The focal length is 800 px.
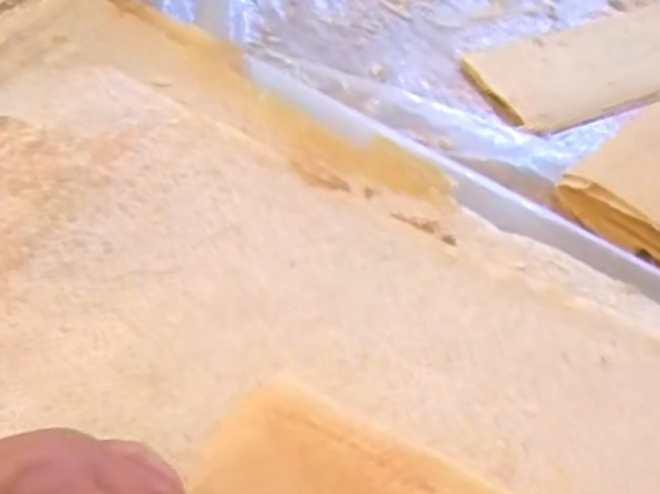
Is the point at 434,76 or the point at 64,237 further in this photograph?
the point at 434,76

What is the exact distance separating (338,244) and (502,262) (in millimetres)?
103

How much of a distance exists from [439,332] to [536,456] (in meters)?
0.091

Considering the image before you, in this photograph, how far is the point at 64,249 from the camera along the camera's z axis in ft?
1.584

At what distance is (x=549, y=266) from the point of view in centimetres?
48.9

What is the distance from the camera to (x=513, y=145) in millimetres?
601

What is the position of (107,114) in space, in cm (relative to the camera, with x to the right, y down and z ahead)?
(-15.1, -9.0, 55.3)

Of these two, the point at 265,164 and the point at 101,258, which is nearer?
the point at 101,258

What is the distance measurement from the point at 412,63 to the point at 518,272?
282mm

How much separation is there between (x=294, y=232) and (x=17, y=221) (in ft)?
0.544

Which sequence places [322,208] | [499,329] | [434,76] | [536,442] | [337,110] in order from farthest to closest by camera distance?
[434,76], [337,110], [322,208], [499,329], [536,442]

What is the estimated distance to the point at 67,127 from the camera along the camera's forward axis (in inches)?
21.30

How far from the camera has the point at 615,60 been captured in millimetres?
698

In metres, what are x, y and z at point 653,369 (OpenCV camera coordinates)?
(0.181, 0.068, 0.436)

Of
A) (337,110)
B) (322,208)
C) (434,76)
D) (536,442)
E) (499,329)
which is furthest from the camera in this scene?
(434,76)

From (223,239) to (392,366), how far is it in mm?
138

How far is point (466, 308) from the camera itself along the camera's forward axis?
468 mm

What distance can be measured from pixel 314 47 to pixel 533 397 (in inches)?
15.50

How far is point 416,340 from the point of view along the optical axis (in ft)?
1.495

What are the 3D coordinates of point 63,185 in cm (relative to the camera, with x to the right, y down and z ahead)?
(-16.7, -3.8, 51.1)

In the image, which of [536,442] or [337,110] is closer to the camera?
[536,442]

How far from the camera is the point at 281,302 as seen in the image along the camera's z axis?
1.543 feet

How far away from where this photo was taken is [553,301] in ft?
1.542
